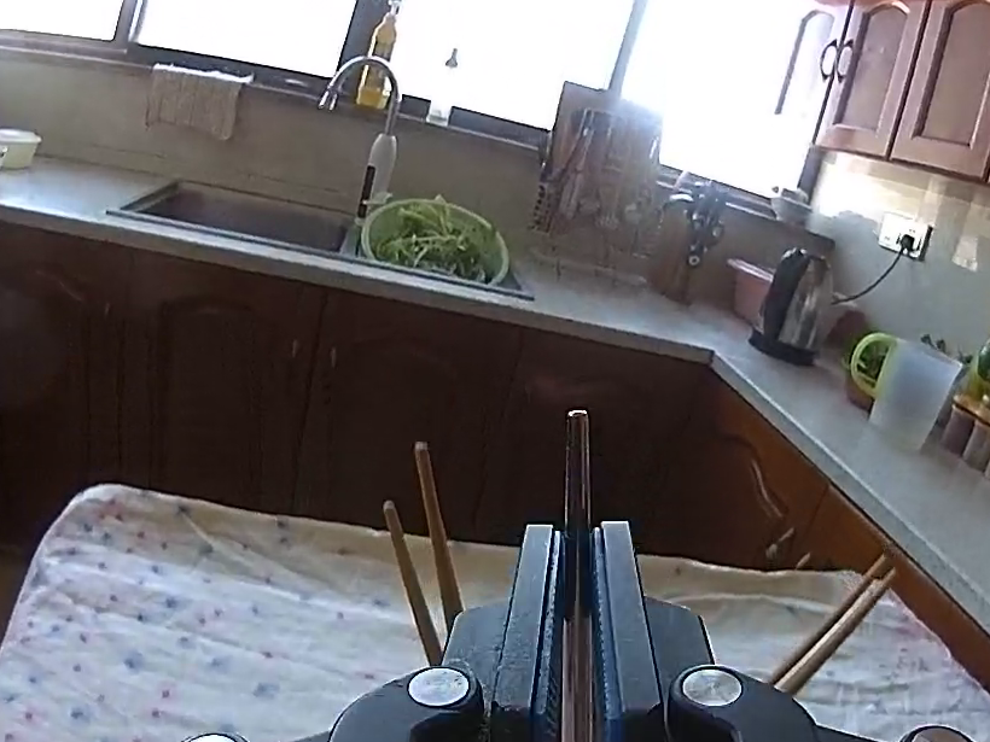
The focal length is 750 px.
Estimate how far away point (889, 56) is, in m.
1.43
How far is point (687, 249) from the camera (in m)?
1.74
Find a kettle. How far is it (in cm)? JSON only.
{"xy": [787, 333], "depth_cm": 149.6}
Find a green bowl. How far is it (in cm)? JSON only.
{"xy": [392, 218], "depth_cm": 150.7}
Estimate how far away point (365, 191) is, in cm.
158.8
